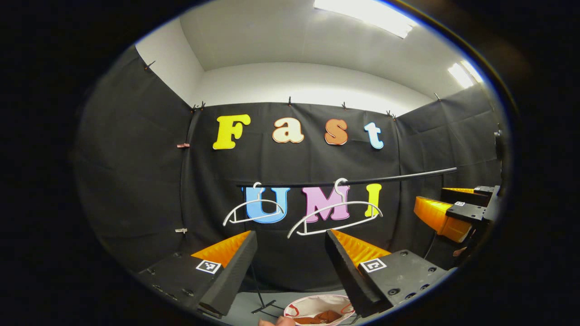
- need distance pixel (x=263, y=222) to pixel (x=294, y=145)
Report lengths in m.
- Approximately 0.679 m.
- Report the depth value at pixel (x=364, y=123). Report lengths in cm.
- Approximately 119.7 cm.
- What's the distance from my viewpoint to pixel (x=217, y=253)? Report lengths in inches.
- Approximately 4.2 in.
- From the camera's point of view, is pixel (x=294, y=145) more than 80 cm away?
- Yes.
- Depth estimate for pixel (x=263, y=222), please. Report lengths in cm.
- Approximately 91.3 cm.
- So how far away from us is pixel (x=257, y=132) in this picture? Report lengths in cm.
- Approximately 107.0 cm.
